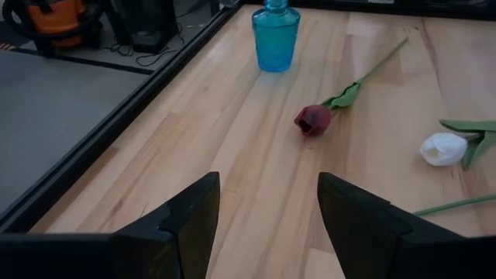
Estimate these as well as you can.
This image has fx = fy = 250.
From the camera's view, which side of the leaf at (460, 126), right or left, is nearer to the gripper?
left
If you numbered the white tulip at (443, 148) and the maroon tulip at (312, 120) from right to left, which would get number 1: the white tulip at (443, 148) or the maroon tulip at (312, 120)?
the white tulip
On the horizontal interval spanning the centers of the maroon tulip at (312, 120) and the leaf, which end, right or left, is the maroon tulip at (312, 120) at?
left
